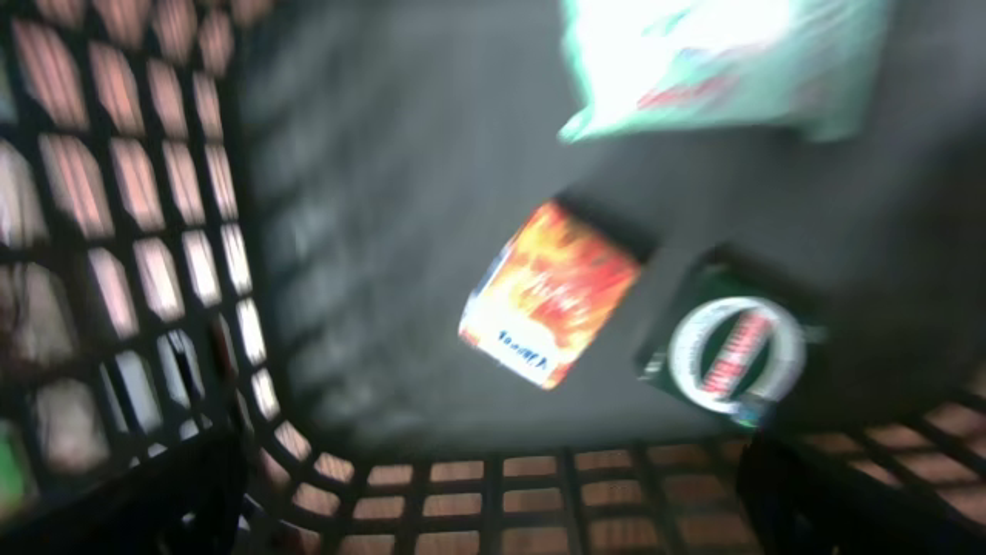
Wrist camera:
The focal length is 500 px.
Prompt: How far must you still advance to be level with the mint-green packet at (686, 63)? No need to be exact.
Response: 16 cm.

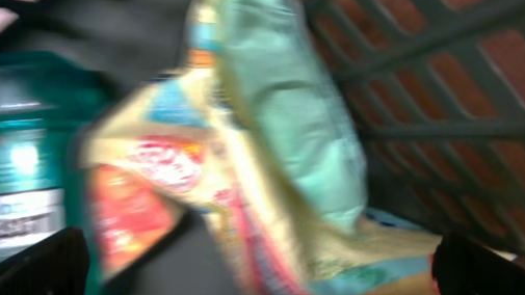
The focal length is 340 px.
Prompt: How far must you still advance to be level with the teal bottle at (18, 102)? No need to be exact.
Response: 9 cm.

